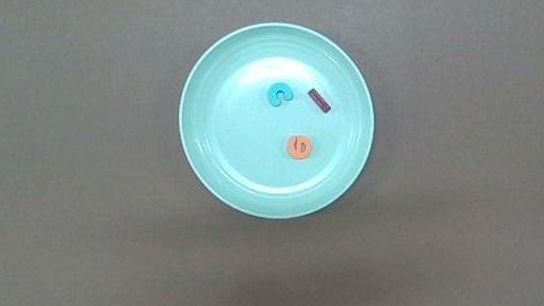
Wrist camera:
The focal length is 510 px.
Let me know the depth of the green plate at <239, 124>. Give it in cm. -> 53cm
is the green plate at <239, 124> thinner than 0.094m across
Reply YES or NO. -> NO
